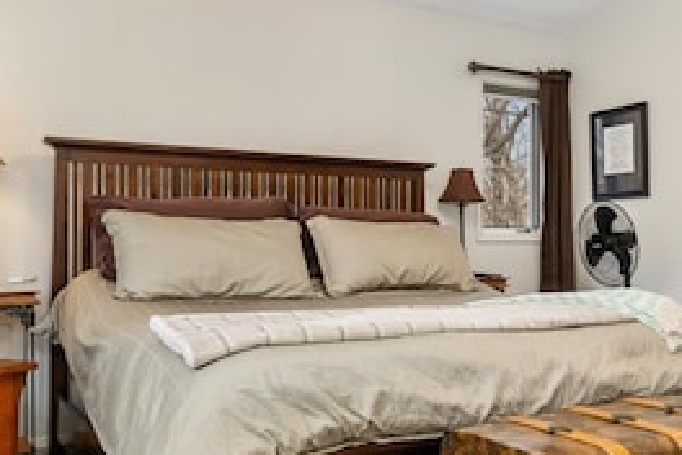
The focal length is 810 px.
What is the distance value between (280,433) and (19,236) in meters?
2.42

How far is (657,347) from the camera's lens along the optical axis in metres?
2.33

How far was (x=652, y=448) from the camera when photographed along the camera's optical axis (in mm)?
1657

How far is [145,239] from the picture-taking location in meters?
3.30

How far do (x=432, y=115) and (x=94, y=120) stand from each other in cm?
189

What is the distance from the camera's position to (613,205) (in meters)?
4.71

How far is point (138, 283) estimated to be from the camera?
125 inches

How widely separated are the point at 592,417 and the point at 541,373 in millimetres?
218

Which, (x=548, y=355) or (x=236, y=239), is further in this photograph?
(x=236, y=239)

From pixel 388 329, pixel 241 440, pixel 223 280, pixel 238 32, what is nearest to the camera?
pixel 241 440

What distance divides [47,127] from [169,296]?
122cm

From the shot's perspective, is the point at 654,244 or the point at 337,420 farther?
the point at 654,244

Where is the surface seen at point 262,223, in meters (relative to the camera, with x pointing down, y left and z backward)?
(-0.01, 0.32, -3.57)

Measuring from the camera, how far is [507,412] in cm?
205

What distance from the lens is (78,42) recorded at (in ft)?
13.0

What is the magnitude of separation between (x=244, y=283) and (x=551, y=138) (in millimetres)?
2572

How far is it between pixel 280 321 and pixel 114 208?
181cm

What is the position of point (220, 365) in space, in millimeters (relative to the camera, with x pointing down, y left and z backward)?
(321, 268, -1902)

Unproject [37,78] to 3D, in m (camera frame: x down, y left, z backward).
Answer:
(-0.66, 1.35, -3.89)

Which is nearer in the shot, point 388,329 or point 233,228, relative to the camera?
point 388,329

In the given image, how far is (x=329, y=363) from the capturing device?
1947 millimetres

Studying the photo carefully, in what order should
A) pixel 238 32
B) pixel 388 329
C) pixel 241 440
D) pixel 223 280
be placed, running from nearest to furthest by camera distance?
pixel 241 440 → pixel 388 329 → pixel 223 280 → pixel 238 32

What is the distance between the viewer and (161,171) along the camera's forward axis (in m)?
4.07
